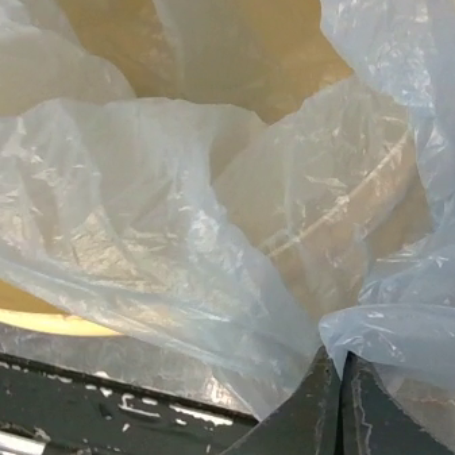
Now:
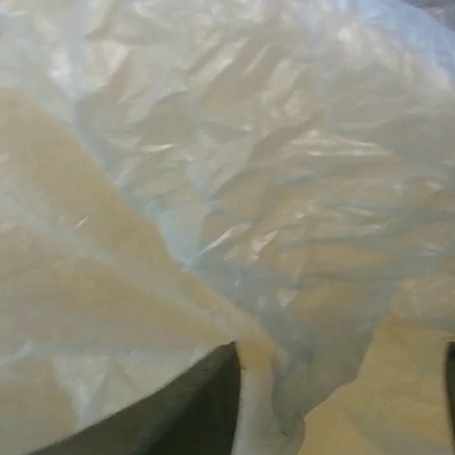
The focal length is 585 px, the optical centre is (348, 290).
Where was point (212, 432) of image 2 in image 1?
on the gripper
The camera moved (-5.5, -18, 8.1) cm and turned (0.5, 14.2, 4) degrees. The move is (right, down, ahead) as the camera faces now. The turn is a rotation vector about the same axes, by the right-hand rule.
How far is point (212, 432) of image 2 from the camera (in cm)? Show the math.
In image 1: it moves with the camera, so can't triangulate
Depth ~ 11.5 cm
